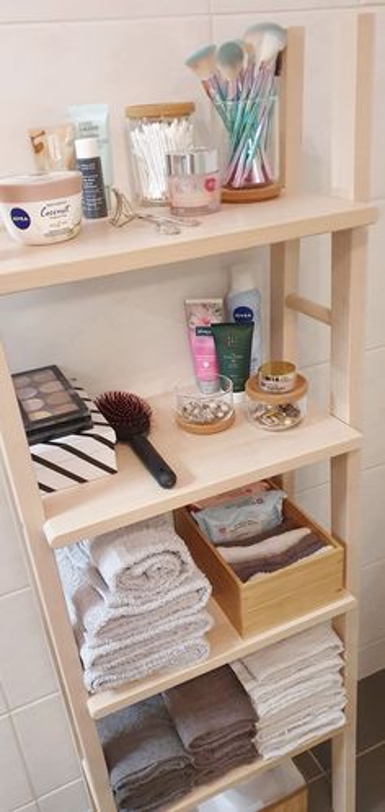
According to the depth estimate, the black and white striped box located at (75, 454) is 1192 millimetres from the camera.
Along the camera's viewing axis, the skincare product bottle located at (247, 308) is 1352 millimetres out.
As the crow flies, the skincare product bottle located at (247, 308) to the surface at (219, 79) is 322 millimetres.
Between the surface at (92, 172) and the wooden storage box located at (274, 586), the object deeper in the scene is the wooden storage box located at (274, 586).
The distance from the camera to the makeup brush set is 1185 millimetres.
